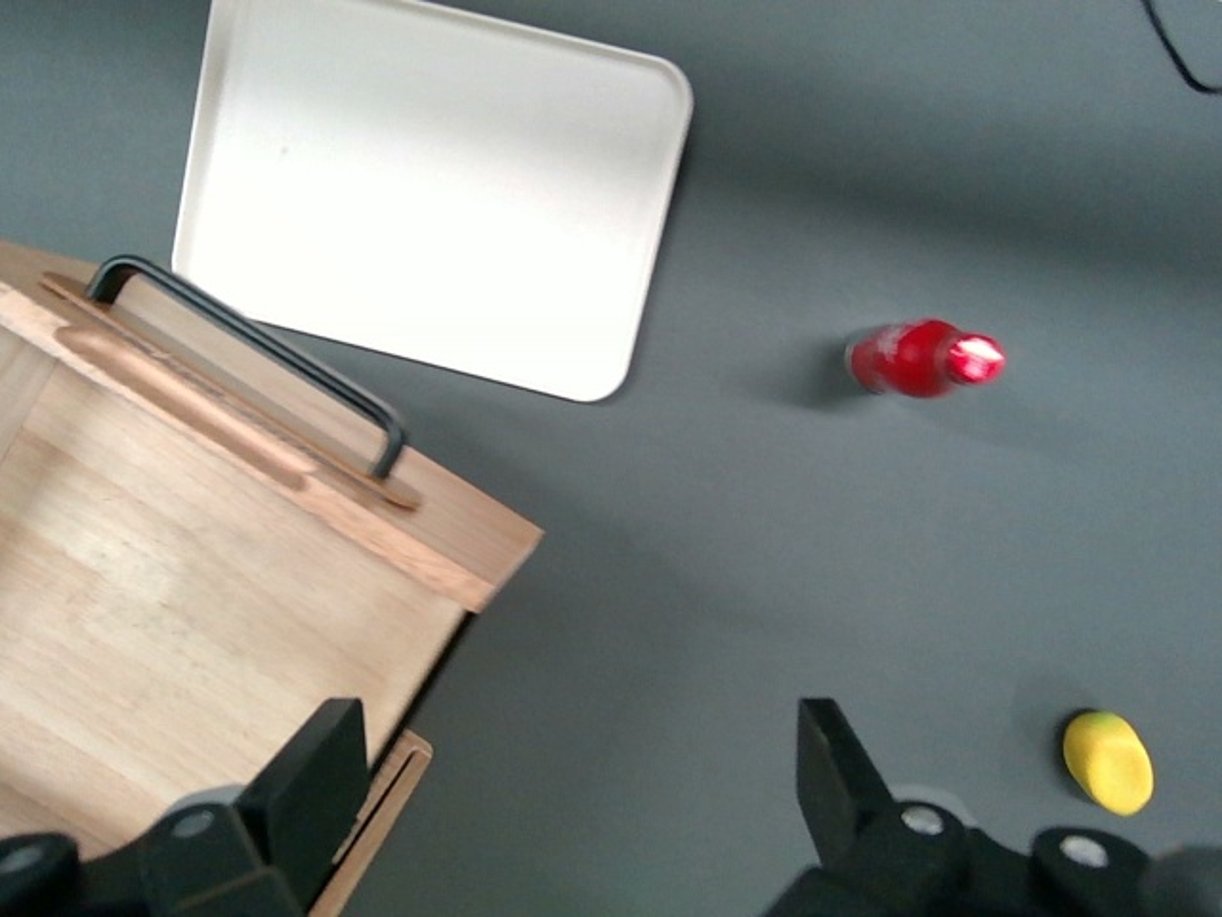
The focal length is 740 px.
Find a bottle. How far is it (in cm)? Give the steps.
Position in the image: (923, 358)
Edges: (926, 319), (926, 396)
Size in the image = 396 - 319 = 77 px
True size: about 4.8 cm
Distance = focal length * true size / size in the image = 740 * 4.8 / 77 = 46.1 cm
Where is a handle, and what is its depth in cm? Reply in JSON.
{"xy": [121, 268], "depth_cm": 34.3}
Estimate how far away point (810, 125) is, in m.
0.568
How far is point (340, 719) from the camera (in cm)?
13.0
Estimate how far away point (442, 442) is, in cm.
61.4
